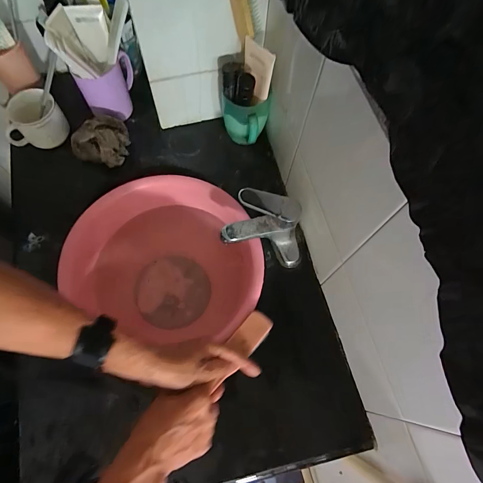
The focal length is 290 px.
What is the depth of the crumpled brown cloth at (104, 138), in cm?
55.5
